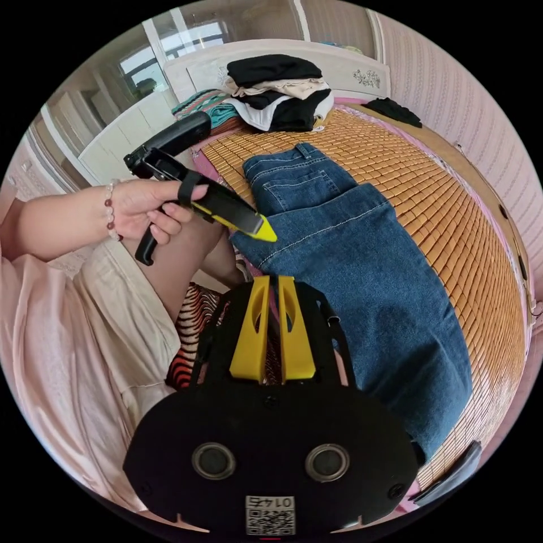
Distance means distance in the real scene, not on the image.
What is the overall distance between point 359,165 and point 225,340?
21.18 inches

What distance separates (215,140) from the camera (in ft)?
1.735

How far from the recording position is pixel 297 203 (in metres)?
0.273

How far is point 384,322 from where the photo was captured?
0.197 meters

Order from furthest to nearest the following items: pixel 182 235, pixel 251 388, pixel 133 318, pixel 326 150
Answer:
pixel 326 150 → pixel 182 235 → pixel 133 318 → pixel 251 388

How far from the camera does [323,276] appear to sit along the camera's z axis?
0.725 ft

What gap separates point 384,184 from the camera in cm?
32.6

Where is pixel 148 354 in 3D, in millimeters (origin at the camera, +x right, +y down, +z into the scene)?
(-186, 116, 178)

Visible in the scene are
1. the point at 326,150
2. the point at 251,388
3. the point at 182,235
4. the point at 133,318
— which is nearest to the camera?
the point at 251,388

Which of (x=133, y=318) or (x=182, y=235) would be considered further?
(x=182, y=235)

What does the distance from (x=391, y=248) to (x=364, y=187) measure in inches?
5.46

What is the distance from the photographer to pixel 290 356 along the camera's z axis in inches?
2.54

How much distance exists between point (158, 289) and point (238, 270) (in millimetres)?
452

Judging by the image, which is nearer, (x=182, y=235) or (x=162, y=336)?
(x=162, y=336)

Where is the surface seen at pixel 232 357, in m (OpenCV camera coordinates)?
(-0.018, 0.035, 0.064)

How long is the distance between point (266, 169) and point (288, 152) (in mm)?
104

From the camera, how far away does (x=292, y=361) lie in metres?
0.063

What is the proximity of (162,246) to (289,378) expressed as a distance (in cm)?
28.2

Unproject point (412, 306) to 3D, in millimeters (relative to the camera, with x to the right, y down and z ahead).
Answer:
(230, 48, 198)

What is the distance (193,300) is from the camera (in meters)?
0.298

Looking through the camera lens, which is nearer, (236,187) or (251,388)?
(251,388)

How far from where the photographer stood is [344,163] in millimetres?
361

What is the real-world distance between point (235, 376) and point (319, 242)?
0.225 metres
